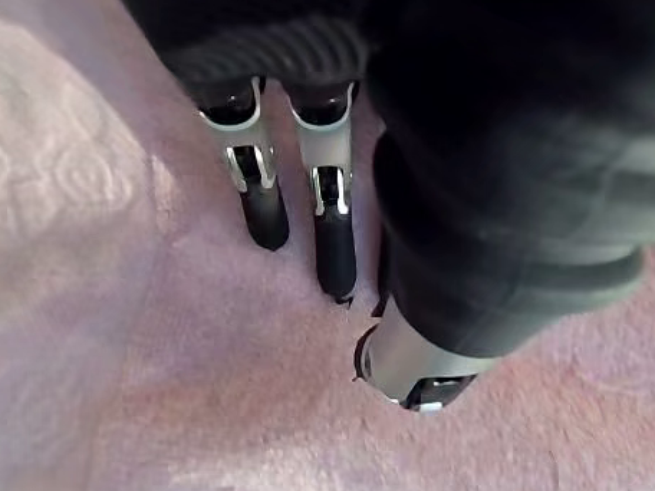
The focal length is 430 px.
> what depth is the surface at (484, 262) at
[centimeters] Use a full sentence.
Along the camera's viewing axis, the surface at (484, 262) is 5.3 centimeters out.
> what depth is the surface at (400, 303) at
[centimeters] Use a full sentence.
Along the camera's viewing axis, the surface at (400, 303) is 7.6 centimeters out.
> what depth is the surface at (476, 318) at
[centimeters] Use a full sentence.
Along the camera's viewing axis, the surface at (476, 318) is 6.4 centimeters out.
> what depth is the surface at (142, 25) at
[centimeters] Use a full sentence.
Along the camera's viewing axis, the surface at (142, 25) is 8.1 centimeters out.
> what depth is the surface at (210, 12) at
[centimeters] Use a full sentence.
Along the camera's viewing axis, the surface at (210, 12) is 6.9 centimeters out.
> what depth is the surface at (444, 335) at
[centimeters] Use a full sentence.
Along the camera's viewing axis, the surface at (444, 335) is 6.8 centimeters out.
